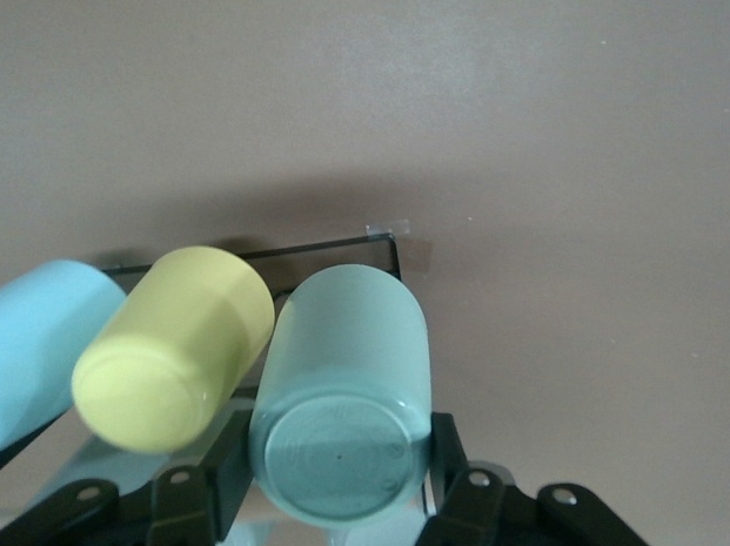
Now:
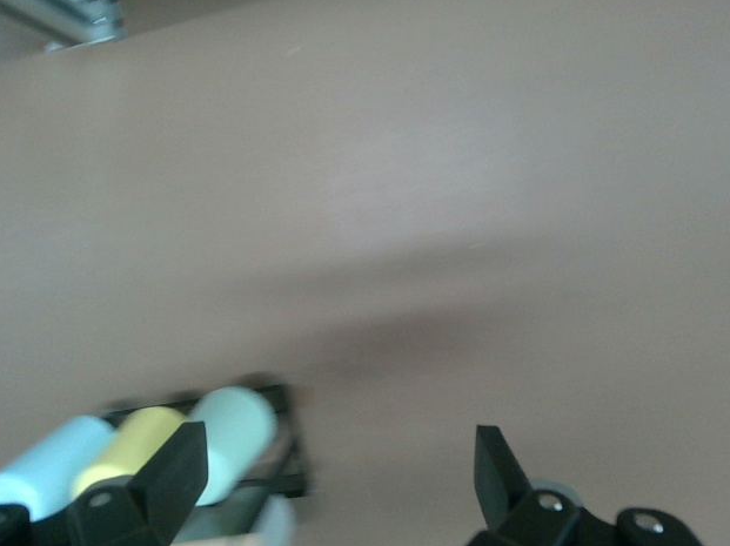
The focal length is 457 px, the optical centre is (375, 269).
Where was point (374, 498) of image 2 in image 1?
[501, 404]
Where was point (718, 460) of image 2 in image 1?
out of view
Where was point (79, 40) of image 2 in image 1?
out of view
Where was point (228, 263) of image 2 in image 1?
[312, 14]
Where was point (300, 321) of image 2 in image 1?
[428, 128]
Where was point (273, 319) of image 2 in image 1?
[382, 124]
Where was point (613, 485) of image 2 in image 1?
out of view
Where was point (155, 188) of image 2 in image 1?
out of view
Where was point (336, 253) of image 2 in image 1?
[506, 8]
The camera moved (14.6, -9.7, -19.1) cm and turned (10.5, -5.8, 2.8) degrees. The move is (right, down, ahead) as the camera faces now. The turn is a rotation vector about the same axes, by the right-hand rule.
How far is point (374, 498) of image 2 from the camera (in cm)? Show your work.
Match in image 1: (501, 404)
Lens distortion: small
Without the rotation = (501, 404) rotated by (-10.5, 5.8, -2.8) degrees = (574, 500)
Shift in x = 574 - 374 = 200 px
Pixels from centre = 574 - 375 = 199 px
Depth = (focal length × move right - pixels from centre × move ahead) / shift = (457 × 14.6 - 199 × (-19.1)) / 200 = (6672.2 - (-3800.9)) / 200 = 10473.1 / 200 = 52.4 cm
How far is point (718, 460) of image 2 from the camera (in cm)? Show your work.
Match in image 1: out of view, so can't triangulate
Depth ≈ 48.4 cm
